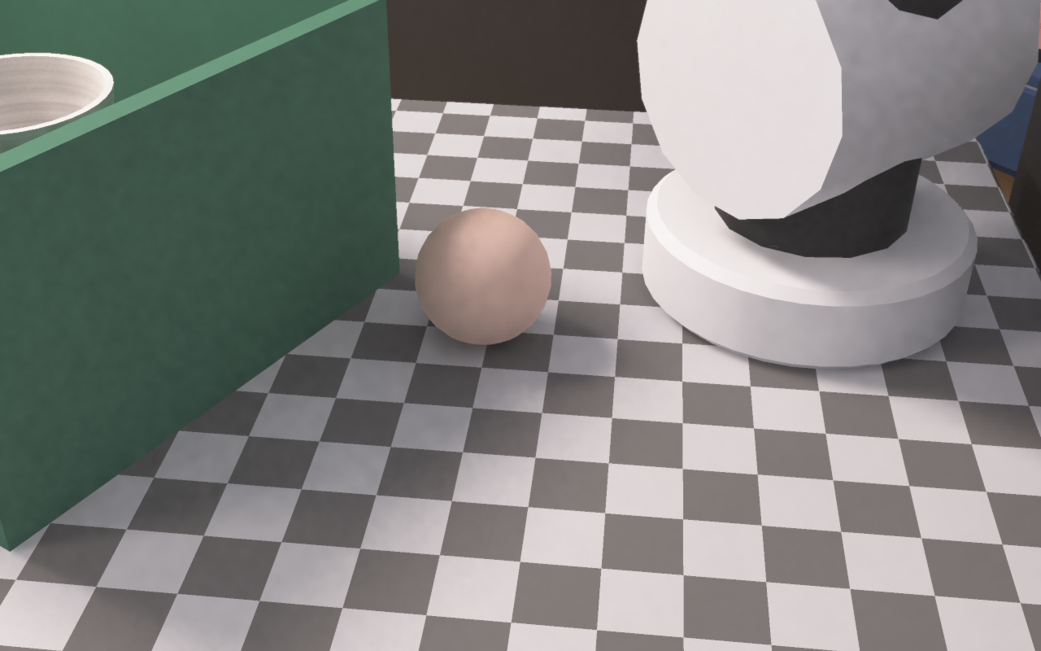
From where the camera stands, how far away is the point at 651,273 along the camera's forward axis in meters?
0.508

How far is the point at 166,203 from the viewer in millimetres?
401

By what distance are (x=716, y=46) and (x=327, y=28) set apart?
0.452 feet

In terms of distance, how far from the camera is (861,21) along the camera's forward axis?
409 millimetres

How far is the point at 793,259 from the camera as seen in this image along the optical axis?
0.476 metres

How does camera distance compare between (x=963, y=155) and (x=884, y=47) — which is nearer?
(x=884, y=47)

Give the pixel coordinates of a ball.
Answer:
[482, 276]

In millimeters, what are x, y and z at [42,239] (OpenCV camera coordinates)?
(-139, -25, 363)

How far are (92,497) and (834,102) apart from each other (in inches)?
10.85

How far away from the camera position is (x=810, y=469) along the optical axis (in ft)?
1.402

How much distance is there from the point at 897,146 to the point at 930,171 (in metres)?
0.189

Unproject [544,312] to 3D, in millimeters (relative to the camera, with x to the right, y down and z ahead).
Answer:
(10, -5, 507)

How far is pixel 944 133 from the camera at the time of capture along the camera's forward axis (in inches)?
18.00

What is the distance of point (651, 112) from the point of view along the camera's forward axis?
484mm

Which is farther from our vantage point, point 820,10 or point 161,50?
point 161,50

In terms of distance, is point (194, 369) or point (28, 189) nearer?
point (28, 189)

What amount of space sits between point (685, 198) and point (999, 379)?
141 mm

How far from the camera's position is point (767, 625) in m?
0.369
